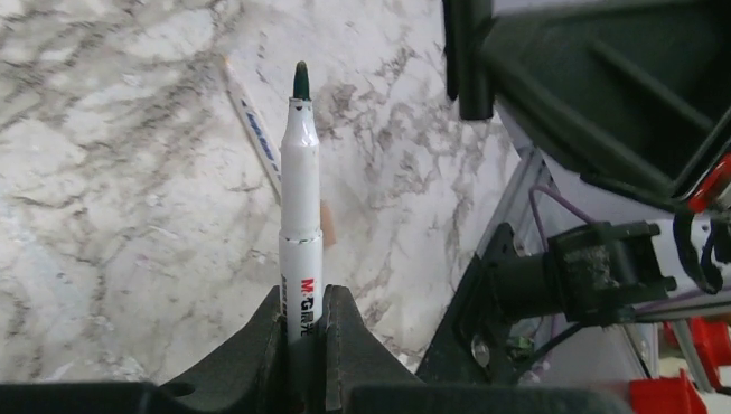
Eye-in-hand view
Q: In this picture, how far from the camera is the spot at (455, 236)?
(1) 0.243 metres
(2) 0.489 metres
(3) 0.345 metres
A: 2
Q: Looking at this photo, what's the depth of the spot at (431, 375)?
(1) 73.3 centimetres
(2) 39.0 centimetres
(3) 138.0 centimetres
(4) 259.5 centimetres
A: 2
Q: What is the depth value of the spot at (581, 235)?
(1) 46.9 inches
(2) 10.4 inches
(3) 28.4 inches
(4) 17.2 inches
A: 4
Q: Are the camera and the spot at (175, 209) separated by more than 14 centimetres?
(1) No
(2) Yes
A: 2
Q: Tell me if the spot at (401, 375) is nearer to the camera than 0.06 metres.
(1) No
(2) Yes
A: 1
